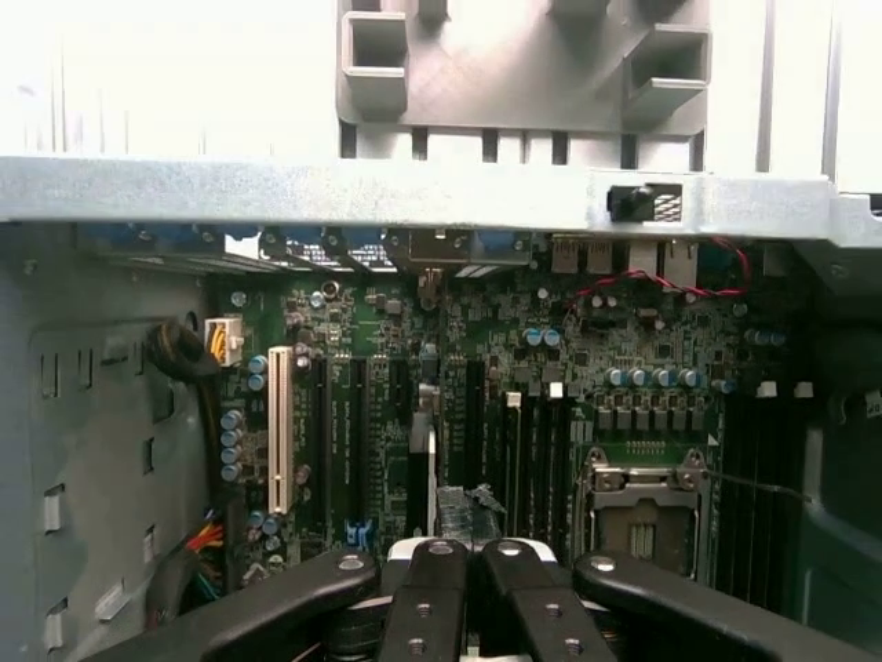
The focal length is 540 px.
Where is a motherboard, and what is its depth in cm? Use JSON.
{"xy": [561, 385], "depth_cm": 27.8}
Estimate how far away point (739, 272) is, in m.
0.292
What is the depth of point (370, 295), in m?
0.288
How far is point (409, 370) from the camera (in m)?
0.290
